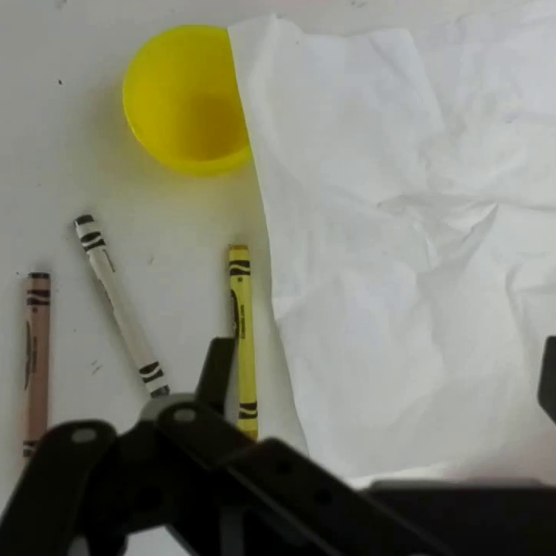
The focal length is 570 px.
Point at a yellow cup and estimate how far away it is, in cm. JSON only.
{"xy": [181, 101], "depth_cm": 24.7}
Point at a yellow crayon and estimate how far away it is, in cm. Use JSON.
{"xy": [239, 263], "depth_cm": 24.3}
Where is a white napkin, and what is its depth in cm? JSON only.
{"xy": [469, 240], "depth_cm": 26.0}
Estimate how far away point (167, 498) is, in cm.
11.6
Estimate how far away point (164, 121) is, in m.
0.241
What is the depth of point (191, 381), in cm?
24.2
